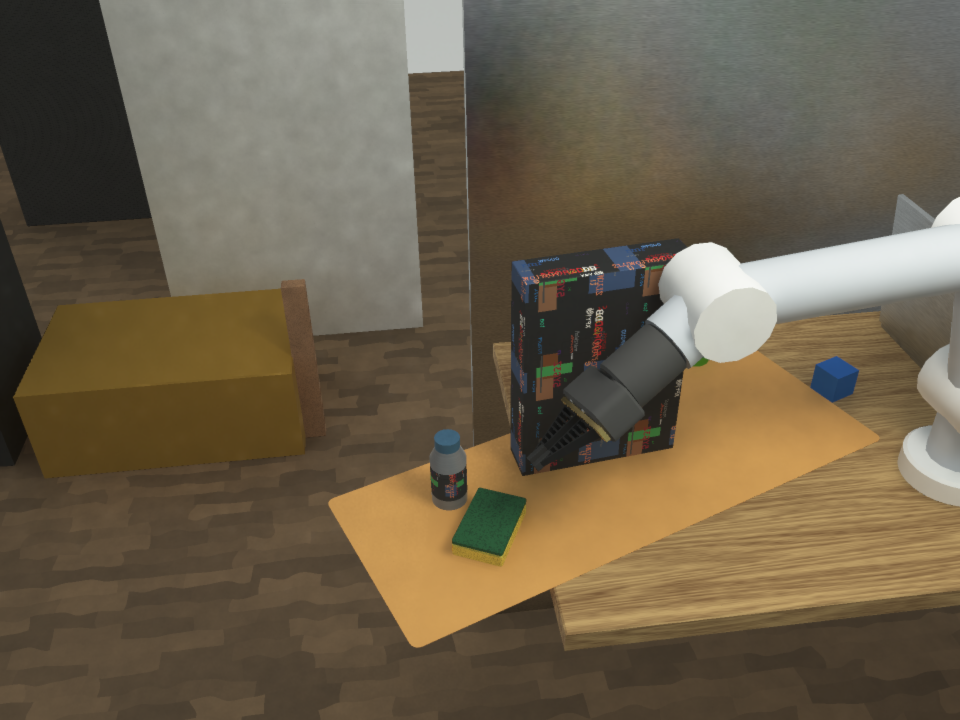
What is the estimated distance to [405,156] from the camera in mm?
2737

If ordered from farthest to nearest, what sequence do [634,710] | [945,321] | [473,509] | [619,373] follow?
1. [634,710]
2. [945,321]
3. [473,509]
4. [619,373]

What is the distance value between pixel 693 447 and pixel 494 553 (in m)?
0.331

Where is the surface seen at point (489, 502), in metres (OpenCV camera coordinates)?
(0.011, 0.168, 1.075)

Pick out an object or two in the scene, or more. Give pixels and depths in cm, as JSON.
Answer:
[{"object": "sponge", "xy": [489, 527], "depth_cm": 104.2}, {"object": "cube", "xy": [834, 379], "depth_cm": 124.4}]

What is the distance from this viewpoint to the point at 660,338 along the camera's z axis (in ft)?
3.133

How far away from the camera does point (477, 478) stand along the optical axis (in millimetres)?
1145

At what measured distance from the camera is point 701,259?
3.197 ft

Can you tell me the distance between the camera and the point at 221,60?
2.512 m

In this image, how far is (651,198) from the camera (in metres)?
1.535

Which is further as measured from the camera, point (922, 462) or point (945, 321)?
point (945, 321)

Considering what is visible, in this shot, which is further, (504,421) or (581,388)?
(504,421)

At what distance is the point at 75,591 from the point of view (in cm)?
216.8

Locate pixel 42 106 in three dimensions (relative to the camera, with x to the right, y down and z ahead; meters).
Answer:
(-1.681, -0.974, 3.500)

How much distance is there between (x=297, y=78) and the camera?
2.566 meters

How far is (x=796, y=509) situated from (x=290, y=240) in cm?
207.9

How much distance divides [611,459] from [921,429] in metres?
0.394

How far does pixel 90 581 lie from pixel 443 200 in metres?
2.250
